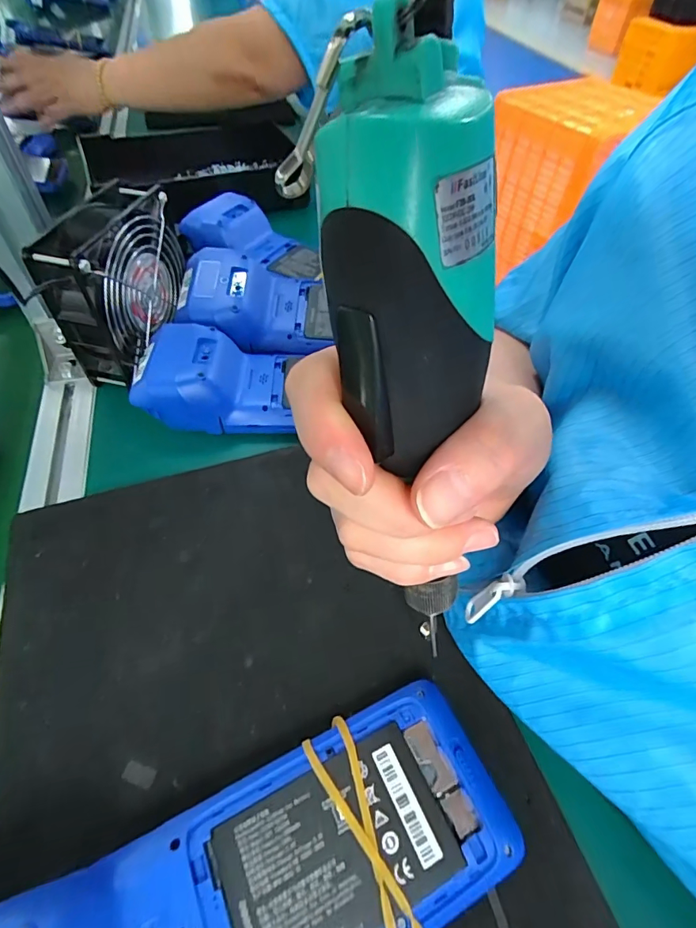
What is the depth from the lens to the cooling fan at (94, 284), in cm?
36.5
